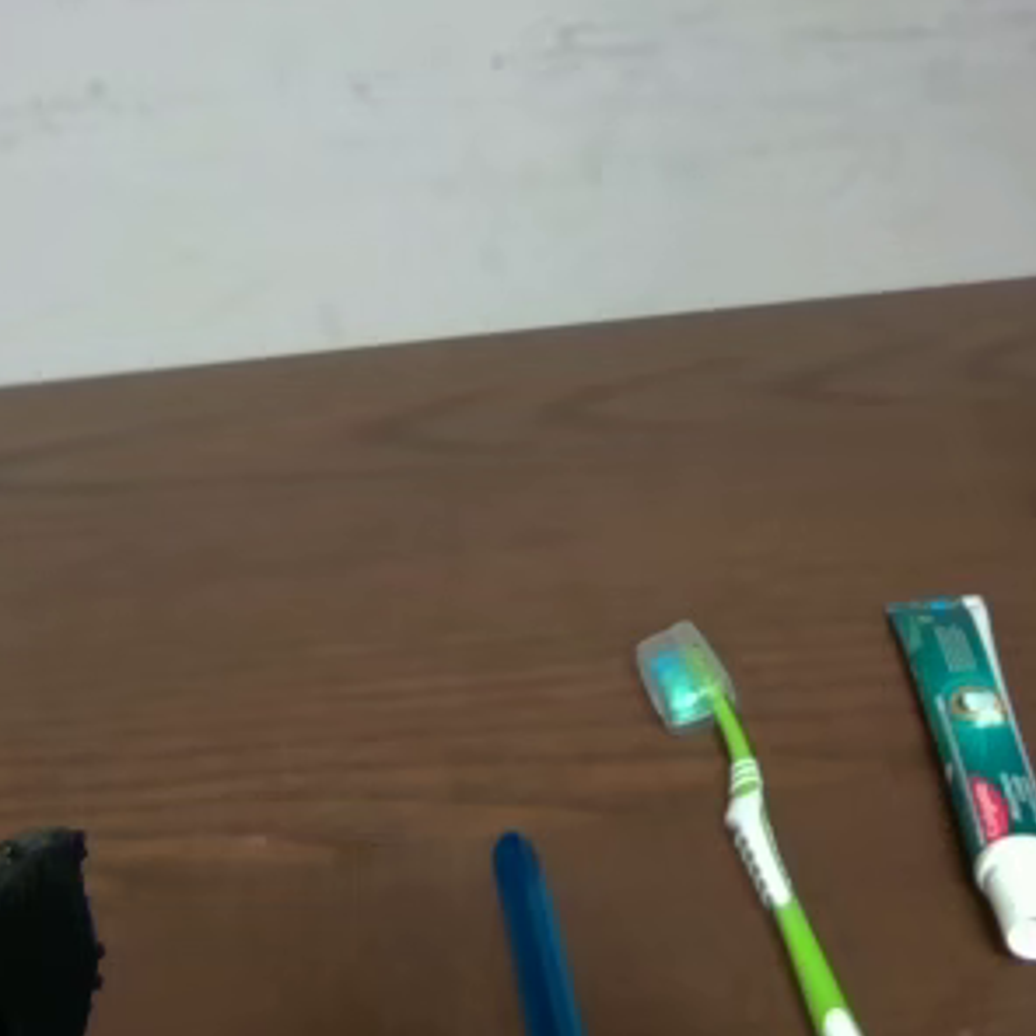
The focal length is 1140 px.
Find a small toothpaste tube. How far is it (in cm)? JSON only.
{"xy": [939, 628], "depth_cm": 36.7}
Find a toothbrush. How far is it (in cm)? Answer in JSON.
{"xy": [684, 673], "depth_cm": 36.3}
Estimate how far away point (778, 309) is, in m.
0.64
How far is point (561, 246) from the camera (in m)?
0.61
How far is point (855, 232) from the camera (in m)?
0.63
